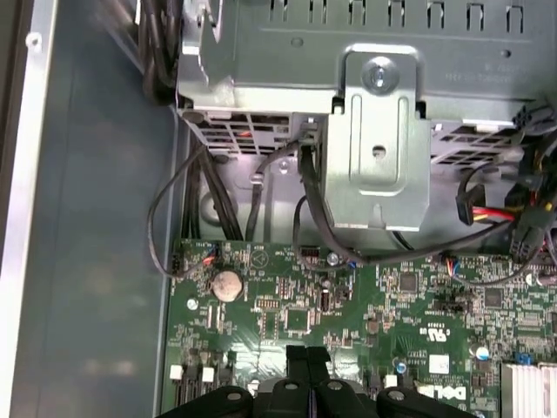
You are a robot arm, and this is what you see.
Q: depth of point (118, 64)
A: 15.7 cm.
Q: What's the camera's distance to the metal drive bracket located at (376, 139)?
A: 16.0 cm.
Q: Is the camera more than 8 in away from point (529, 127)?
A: No.
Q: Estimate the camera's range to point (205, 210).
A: 25.6 cm.
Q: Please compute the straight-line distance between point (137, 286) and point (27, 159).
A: 11.2 cm.
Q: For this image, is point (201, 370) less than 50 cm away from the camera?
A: Yes.
